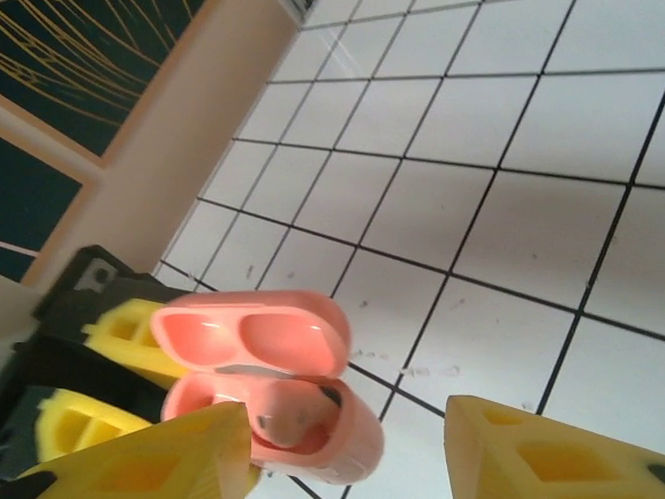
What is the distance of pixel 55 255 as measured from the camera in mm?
602

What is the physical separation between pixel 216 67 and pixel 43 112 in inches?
9.92

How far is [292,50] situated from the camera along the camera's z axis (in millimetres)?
681

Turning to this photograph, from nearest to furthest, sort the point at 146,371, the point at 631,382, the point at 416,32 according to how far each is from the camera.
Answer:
the point at 146,371 < the point at 631,382 < the point at 416,32

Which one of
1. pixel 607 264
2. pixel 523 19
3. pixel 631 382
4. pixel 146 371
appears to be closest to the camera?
pixel 146 371

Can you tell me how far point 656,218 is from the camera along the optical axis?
0.30m

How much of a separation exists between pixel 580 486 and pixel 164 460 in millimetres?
59

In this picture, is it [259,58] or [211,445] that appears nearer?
[211,445]

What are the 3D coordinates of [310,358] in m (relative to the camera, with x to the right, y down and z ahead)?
(-0.005, 0.026, 0.107)

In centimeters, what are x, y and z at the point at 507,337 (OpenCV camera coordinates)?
(12.3, 6.2, 31.7)

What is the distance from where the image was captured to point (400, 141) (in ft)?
1.52

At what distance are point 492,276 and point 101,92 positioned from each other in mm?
547

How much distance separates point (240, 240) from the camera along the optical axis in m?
0.54

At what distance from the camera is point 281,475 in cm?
36.9

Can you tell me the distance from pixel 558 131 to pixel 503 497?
368 millimetres

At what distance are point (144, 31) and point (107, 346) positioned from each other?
608mm

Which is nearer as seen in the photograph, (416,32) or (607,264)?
(607,264)

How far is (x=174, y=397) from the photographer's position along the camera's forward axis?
128mm

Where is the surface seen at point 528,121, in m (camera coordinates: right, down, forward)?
(0.167, -0.109, 0.387)

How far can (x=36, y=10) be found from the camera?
0.54 metres

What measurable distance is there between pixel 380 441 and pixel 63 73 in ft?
2.07

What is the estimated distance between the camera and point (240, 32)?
71.6cm

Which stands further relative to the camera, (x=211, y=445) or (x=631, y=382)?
(x=631, y=382)
